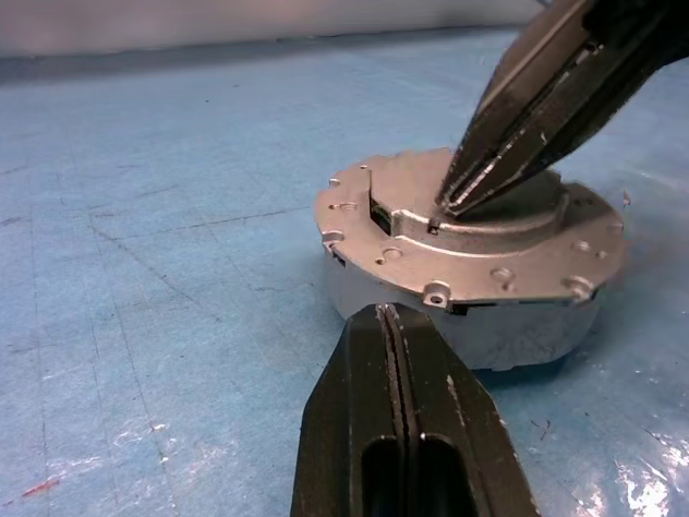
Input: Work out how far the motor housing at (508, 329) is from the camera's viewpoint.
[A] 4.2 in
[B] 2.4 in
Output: A
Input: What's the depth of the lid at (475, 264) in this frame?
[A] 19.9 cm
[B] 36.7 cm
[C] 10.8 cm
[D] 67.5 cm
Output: C
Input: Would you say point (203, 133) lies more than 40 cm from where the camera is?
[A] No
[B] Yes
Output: A
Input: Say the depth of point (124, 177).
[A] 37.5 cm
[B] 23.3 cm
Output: B
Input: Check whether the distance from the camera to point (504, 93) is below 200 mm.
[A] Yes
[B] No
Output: A
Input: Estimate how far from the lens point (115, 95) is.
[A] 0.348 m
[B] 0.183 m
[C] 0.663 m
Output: A
